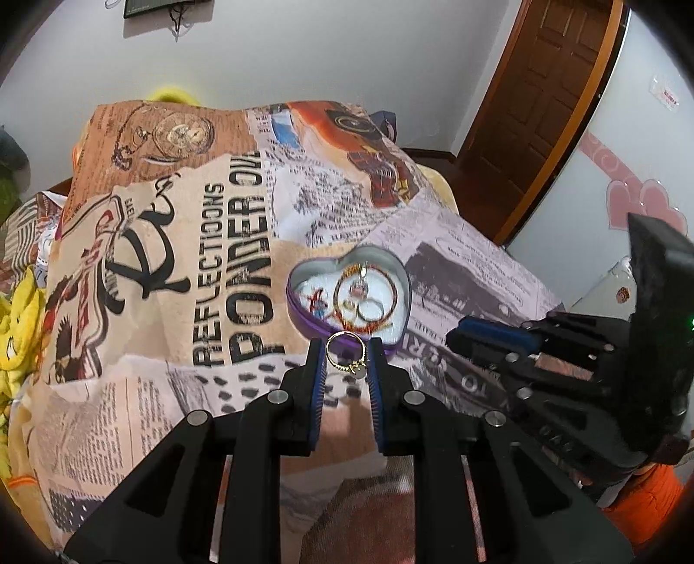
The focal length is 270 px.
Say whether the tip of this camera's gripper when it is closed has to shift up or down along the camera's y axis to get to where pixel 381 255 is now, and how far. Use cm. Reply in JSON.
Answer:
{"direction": "up", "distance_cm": 5.7}

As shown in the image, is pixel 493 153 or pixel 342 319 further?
pixel 493 153

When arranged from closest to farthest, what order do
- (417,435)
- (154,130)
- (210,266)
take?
(417,435)
(210,266)
(154,130)

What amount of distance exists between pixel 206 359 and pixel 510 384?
19.3cm

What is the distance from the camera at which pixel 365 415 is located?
0.17 metres

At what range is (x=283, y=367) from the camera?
17.8cm

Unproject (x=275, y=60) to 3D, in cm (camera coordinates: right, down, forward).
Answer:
(-34.8, -104.9, 92.3)

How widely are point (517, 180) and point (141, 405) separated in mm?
2080

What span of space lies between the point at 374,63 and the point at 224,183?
1.43 m

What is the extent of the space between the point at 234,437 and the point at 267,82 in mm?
1429

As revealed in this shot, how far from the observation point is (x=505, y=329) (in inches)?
5.94

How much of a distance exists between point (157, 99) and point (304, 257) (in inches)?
49.38

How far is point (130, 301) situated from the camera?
161mm

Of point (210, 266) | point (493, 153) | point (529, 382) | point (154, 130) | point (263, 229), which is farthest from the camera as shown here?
point (493, 153)

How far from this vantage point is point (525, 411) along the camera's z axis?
0.09 m

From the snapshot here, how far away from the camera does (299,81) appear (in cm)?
107.3

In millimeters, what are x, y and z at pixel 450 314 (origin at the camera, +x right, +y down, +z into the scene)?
(97, 33, 238)

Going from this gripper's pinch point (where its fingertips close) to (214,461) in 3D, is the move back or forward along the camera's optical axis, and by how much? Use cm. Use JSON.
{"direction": "back", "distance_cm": 7.3}

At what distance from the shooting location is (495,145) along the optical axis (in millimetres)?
1579

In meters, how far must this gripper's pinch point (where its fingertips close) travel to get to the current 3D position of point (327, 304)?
0.08

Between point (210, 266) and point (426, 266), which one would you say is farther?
point (426, 266)

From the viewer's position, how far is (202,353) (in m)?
0.17

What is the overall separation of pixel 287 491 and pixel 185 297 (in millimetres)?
166

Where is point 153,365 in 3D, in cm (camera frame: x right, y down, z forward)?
(-12.6, 5.5, 13.2)

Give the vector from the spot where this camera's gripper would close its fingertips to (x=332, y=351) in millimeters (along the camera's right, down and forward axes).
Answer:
(-12, 20, 69)

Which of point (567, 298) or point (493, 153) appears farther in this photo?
point (493, 153)

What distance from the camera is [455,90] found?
1.47 metres
